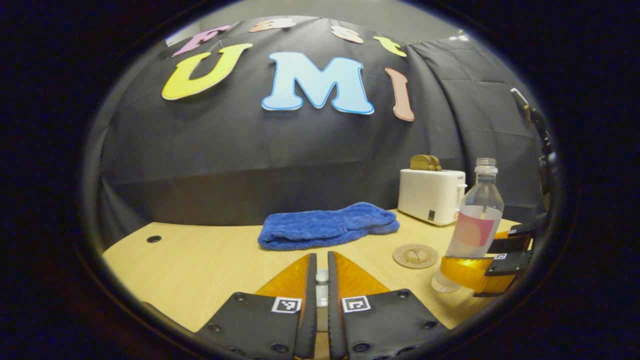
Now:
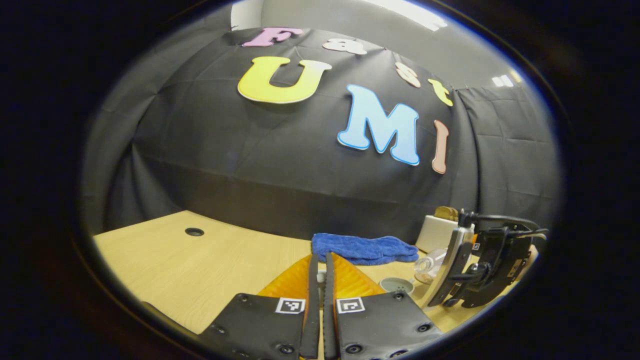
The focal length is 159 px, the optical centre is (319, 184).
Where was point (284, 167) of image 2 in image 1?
[214, 152]
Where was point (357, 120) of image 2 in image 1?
[283, 82]
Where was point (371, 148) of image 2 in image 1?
[306, 105]
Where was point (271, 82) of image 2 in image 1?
[190, 77]
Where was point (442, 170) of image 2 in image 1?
[409, 117]
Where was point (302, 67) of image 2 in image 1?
[221, 54]
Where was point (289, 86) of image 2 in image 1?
[206, 74]
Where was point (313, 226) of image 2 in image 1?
[265, 207]
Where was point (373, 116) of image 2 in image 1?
[303, 74]
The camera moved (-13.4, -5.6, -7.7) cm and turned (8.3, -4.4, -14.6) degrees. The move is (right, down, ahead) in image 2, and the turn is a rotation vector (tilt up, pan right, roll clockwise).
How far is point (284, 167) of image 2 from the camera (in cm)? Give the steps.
Match in image 1: (214, 152)
Lens distortion: too large to triangulate
Depth ≈ 49.4 cm
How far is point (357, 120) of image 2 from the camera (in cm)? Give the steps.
Match in image 1: (283, 82)
Lens distortion: too large to triangulate
Depth ≈ 54.0 cm
